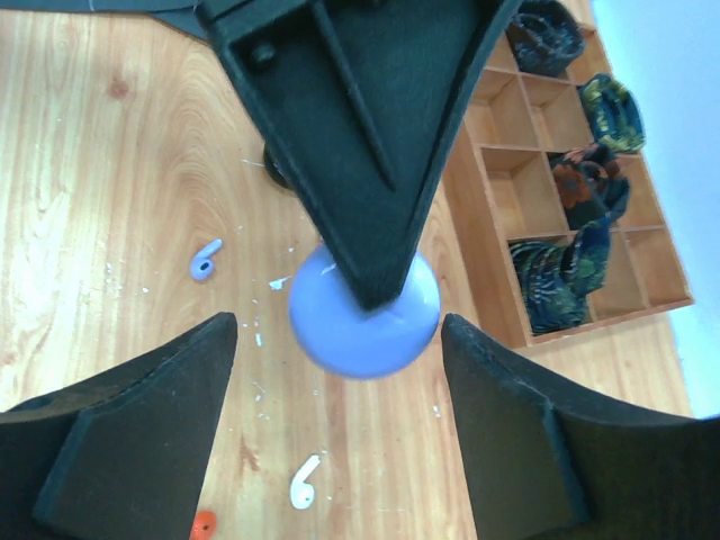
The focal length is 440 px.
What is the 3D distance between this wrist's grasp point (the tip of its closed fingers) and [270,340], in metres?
0.17

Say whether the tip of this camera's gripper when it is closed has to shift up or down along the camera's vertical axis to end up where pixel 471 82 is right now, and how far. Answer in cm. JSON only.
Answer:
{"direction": "up", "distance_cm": 6.4}

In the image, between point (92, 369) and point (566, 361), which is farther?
point (566, 361)

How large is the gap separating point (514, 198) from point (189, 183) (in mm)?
311

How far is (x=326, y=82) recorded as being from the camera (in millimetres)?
104

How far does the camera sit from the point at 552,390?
83mm

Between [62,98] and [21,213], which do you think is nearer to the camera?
[21,213]

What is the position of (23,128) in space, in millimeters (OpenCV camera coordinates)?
(-206, -86, 268)

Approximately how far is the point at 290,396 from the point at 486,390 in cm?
21.8

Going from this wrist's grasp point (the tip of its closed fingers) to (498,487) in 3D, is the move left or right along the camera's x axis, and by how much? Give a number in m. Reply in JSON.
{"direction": "right", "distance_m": 0.037}

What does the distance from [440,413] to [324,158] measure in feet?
0.94

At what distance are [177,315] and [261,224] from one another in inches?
3.45

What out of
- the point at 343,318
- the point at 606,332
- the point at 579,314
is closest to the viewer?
the point at 343,318

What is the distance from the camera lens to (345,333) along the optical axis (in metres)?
0.13

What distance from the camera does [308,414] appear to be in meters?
0.30

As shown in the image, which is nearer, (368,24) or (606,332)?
(368,24)

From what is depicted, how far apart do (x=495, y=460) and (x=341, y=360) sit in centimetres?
5.5

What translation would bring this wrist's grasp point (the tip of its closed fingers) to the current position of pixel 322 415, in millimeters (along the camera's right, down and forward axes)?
(-17, 84, 155)

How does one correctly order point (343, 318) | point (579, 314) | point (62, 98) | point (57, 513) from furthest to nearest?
point (579, 314)
point (62, 98)
point (343, 318)
point (57, 513)

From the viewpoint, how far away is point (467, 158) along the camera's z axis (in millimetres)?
380

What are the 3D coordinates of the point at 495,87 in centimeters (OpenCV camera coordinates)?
(14.1, -18.2, 44.1)

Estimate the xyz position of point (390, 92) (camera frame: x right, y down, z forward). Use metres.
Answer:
(0.008, -0.043, 0.107)

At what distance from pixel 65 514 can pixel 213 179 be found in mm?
273

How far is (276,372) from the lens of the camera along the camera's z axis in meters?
0.30

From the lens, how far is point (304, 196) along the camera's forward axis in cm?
10.9

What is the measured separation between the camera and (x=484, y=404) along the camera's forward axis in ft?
0.34

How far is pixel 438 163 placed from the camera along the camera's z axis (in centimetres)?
11.4
